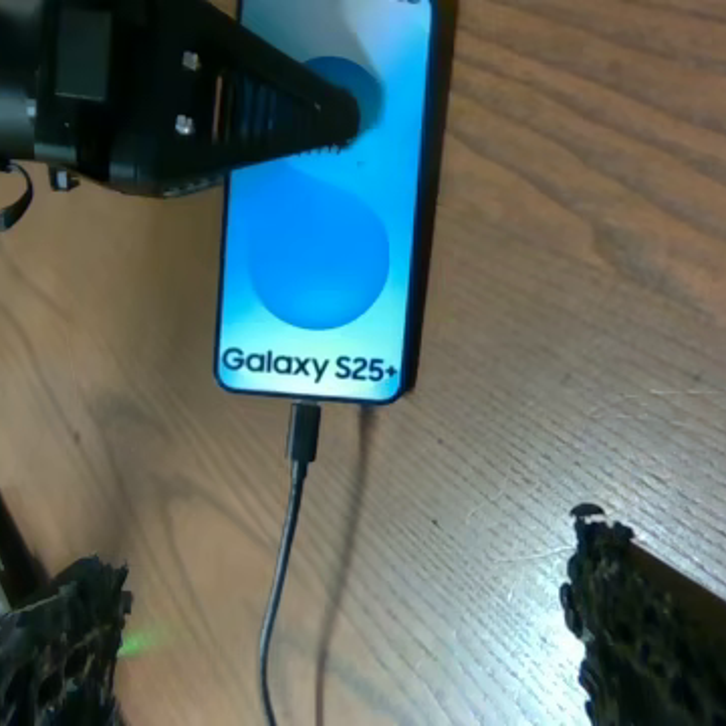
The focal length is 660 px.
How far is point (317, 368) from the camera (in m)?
0.25
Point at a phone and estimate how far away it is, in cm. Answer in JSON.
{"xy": [327, 234], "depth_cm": 24.5}
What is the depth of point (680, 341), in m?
0.19
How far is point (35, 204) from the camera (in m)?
0.53
